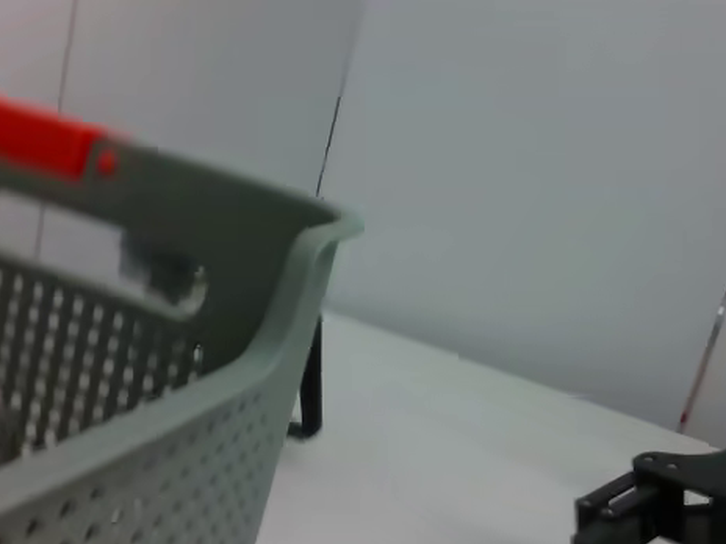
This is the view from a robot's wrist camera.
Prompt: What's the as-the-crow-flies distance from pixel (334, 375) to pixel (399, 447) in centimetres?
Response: It's about 12.1 centimetres.

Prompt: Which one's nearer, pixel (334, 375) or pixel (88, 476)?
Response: The nearer one is pixel (88, 476).

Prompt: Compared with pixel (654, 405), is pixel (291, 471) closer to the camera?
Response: yes

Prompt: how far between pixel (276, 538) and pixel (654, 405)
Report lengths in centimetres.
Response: It comes to 49.7 centimetres.

